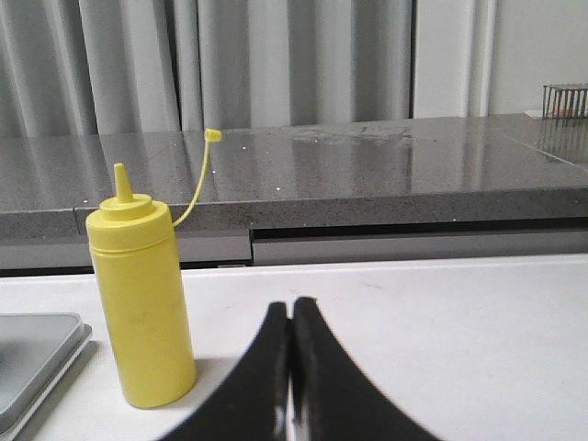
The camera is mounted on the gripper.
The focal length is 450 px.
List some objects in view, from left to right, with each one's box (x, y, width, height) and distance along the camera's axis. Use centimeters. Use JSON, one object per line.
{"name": "gray metal tray", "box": [0, 313, 91, 128], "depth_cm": 40.3}
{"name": "yellow squeeze bottle", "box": [86, 164, 111, 244], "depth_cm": 33.4}
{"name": "black wire basket", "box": [542, 84, 46, 35], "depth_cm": 100.9}

